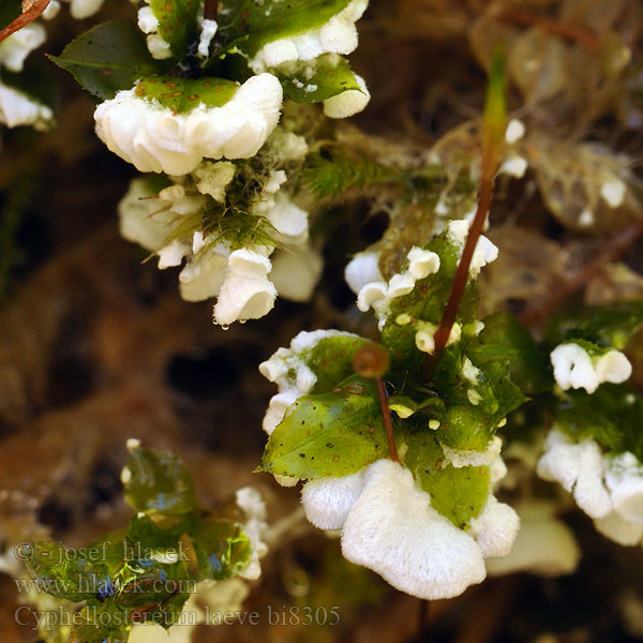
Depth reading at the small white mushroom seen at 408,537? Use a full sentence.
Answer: The distance between the lens and the small white mushroom seen at 408,537 is 4.2 cm.
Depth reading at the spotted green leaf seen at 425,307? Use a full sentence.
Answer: The distance between the lens and the spotted green leaf seen at 425,307 is 4.4 cm.
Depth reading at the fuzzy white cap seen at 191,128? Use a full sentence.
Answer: The distance between the lens and the fuzzy white cap seen at 191,128 is 4.0 cm.
